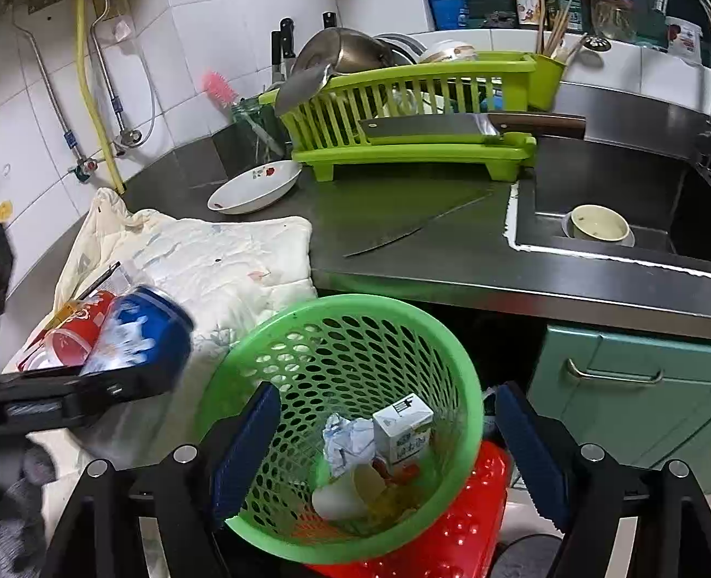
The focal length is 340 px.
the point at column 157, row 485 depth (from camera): 6.1 centimeters
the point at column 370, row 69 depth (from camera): 42.3 centimeters
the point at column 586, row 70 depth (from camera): 45.5 centimeters
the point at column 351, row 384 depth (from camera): 45.2 centimeters
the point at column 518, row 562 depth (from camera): 46.7 centimeters
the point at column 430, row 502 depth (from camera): 19.8 centimeters
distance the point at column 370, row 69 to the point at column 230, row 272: 34.9 centimeters
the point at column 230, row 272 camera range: 38.7 centimeters
